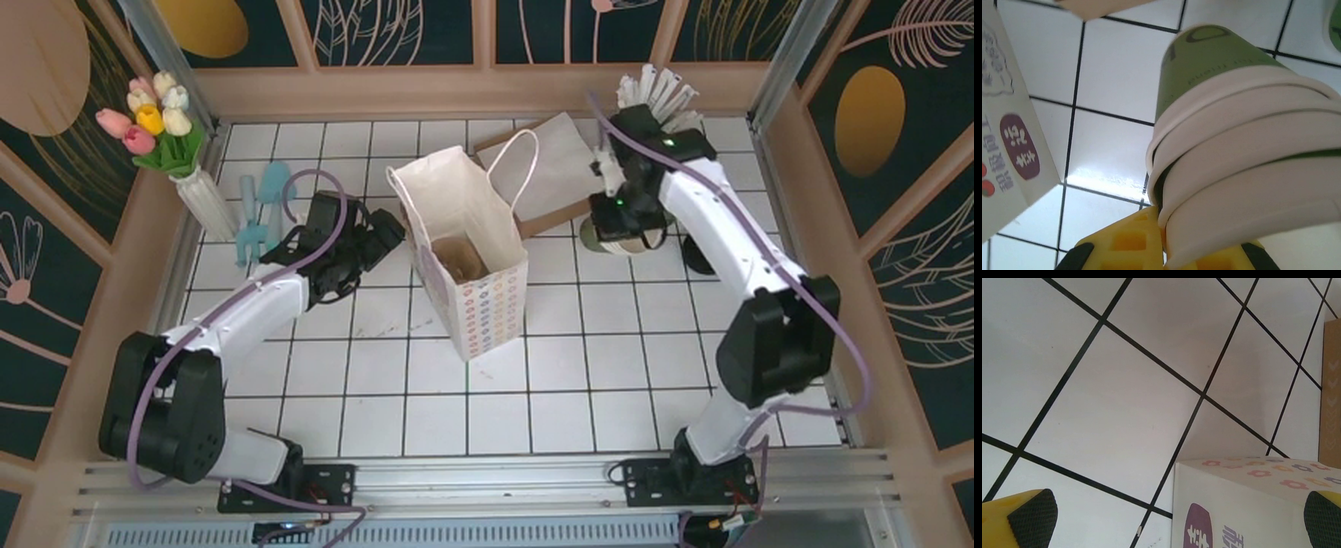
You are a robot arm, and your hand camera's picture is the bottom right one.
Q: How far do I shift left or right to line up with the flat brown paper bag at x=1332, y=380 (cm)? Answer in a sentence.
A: Seen from the wrist camera, the flat brown paper bag at x=1332, y=380 is offset from the fingertips by 18.1 centimeters to the right.
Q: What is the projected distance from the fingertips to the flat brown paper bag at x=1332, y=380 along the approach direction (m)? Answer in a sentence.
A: Depth-wise, along the approach, the flat brown paper bag at x=1332, y=380 lies in front of the fingers by 0.217 meters.
